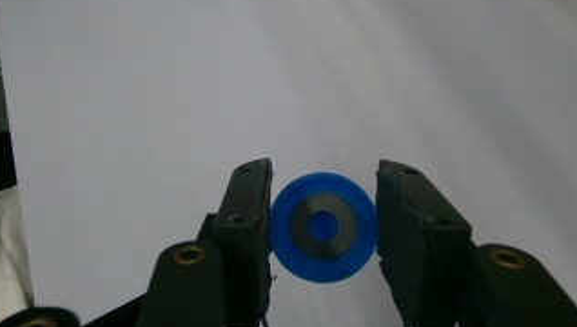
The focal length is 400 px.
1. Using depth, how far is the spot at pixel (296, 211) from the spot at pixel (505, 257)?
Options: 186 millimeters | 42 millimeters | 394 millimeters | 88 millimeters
42 millimeters
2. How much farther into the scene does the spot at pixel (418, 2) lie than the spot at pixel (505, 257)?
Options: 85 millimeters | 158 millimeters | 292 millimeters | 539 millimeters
158 millimeters
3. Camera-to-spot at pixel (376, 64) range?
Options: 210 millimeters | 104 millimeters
210 millimeters
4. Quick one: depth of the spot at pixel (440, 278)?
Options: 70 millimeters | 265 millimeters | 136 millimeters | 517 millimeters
70 millimeters
